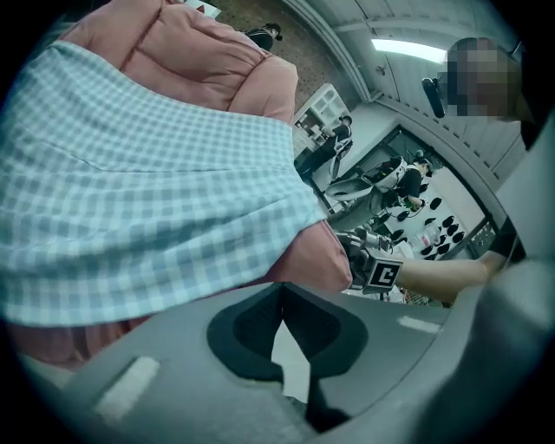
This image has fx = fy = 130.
- Pixel column 315, row 126 or pixel column 360, row 256: which one is farther away from the camera?
= pixel column 315, row 126
- Pixel column 368, row 238 or pixel column 297, row 153: which one is farther away from the camera?
= pixel column 297, row 153
- Pixel column 175, row 133 or pixel column 375, row 109: which one is farther away from the camera?
= pixel column 375, row 109
- I want to know how far pixel column 373, row 113 is from the camera. Give it in m. Roughly is fine. Leave out the unit.
= 2.2
- Quick check: how far is pixel column 360, row 256 from pixel column 175, row 133? Give it in m. Roughly is fine. Leave out the unit.
= 0.4
